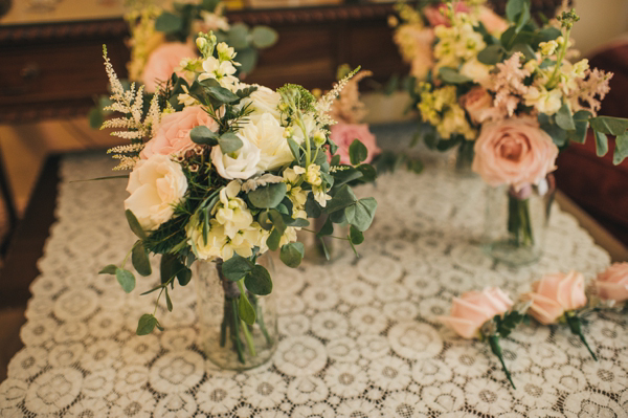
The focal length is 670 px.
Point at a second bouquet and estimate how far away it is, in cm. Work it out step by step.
Pixel: (230, 194)
Edge pixels: (224, 43), (233, 367)
Span in the image = √((233 − 224)² + (367 − 43)²) = 324 px
Physical span ≈ 31.5 cm
Depth = focal length × physical span / span in the image = 670 × 31.5 / 324 = 65.1 cm
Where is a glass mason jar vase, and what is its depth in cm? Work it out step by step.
Pixel: (227, 322)
Edge pixels: (207, 262), (254, 367)
Span in the image = √((254 − 207)² + (367 − 262)²) = 115 px
Physical span ≈ 13.5 cm
Depth = focal length × physical span / span in the image = 670 × 13.5 / 115 = 78.7 cm
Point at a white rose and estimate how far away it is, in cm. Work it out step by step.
Pixel: (155, 190)
Edge pixels: (142, 227), (166, 155)
Span in the image = √((166 − 142)² + (227 − 155)²) = 76 px
Physical span ≈ 7.1 cm
Depth = focal length × physical span / span in the image = 670 × 7.1 / 76 = 62.6 cm
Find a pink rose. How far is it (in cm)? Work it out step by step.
Pixel: (514, 153)
Edge pixels: (475, 154), (557, 151)
Span in the image = √((557 − 475)² + (154 − 151)²) = 82 px
Physical span ≈ 10.2 cm
Depth = focal length × physical span / span in the image = 670 × 10.2 / 82 = 83.3 cm
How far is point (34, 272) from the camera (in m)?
0.981
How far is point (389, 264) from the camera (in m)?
0.976
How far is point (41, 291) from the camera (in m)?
0.938
